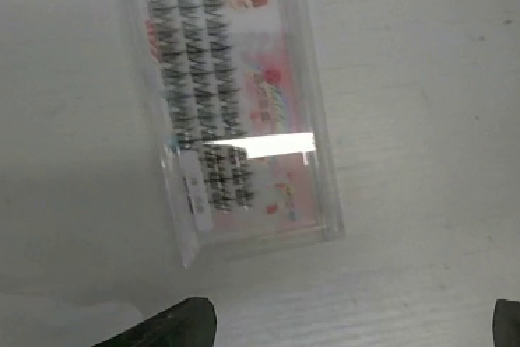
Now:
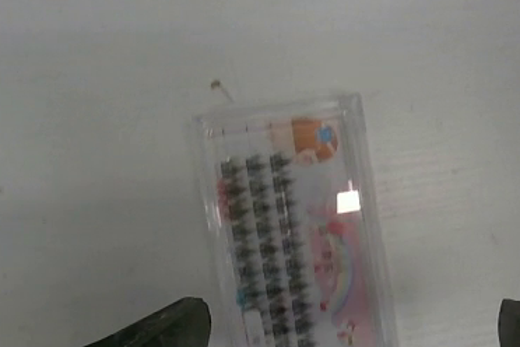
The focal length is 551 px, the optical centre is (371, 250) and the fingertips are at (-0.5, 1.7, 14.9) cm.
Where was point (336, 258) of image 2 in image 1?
[272, 107]
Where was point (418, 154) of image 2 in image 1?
[353, 6]
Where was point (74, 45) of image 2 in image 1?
out of view
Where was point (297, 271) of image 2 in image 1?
[234, 118]
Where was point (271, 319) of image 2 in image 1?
[208, 167]
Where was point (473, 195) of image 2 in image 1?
[405, 51]
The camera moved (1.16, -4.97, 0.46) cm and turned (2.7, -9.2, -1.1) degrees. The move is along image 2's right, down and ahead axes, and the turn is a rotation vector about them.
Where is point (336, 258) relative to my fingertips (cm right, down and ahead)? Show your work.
Match in image 1: (272, 107)
Lens distortion: small
Without the rotation = (272, 107) rotated by (-2.7, 9.2, 1.1) degrees = (365, 135)
Disparity in y = 135 − 258 = -123 px
Pixels from centre = 135 − 250 = -115 px
Depth = (focal length × move down − pixels from centre × move ahead) / disparity = (551 × (-4.97) − (-115) × 0.46) / (-123) = (-2738.47 − (-52.9)) / (-123) = -2685.57 / (-123) = 21.8 cm
Right of the camera = (x − centre x) × depth / focal length = (336 − 371) × 21.8 / 551 = -1.4 cm
Down from the camera = (y − centre y) × depth / focal length = (258 − 250) × 21.8 / 551 = 0.3 cm
From the fingertips = (right, down, depth) − fingertips = (-1.4, 0.3, 21.8) − (-0.5, 1.7, 14.9) = (-0.9, -1.4, 6.9) cm
Between the fingers? no
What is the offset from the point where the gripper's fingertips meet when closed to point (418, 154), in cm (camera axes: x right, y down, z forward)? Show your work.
Match in image 1: (353, 6)
Lens distortion: small
Without the rotation = (353, 6) rotated by (-2.7, 9.2, 1.1) degrees = (446, 35)
Disparity in y = 35 − 154 = -119 px
Pixels from centre = 35 − 250 = -215 px
Depth = (focal length × move down − pixels from centre × move ahead) / disparity = (551 × (-4.97) − (-215) × 0.46) / (-119) = (-2738.47 − (-98.9)) / (-119) = -2639.57 / (-119) = 22.2 cm
Right of the camera = (x − centre x) × depth / focal length = (418 − 371) × 22.2 / 551 = 1.9 cm
Down from the camera = (y − centre y) × depth / focal length = (154 − 250) × 22.2 / 551 = -3.9 cm
From the fingertips = (right, down, depth) − fingertips = (1.9, -3.9, 22.2) − (-0.5, 1.7, 14.9) = (2.4, -5.6, 7.3) cm
Between the fingers? no
